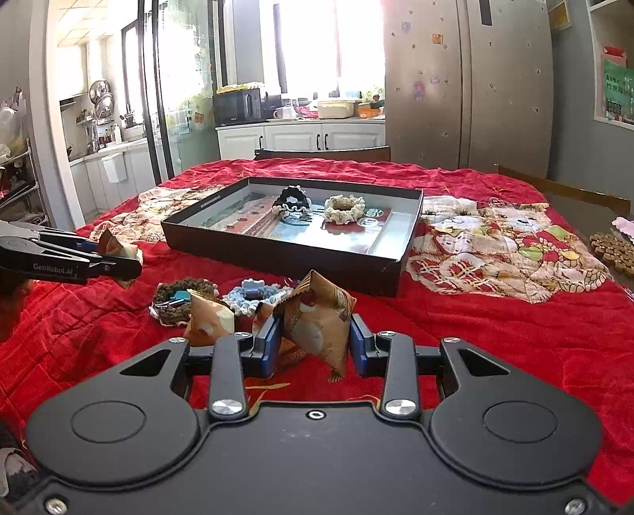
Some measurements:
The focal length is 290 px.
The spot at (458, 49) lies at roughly 106.2 cm from the camera.
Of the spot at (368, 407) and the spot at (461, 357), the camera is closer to the spot at (368, 407).
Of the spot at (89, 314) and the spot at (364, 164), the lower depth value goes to the spot at (89, 314).
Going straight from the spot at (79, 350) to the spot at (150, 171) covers 260.3 cm.
